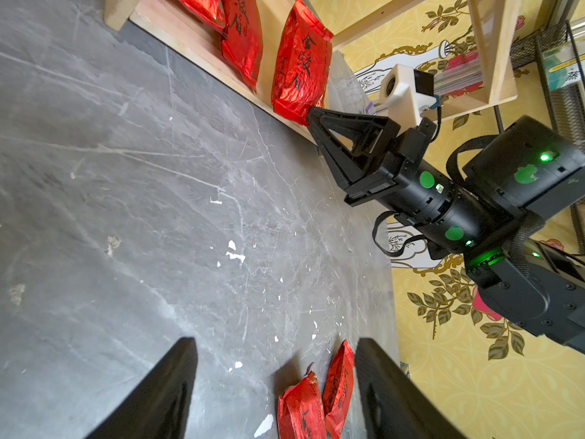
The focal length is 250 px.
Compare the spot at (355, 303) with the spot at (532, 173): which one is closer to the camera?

spot at (532, 173)

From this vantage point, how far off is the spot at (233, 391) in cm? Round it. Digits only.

20

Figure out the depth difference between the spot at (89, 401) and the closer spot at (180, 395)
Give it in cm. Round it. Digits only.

4

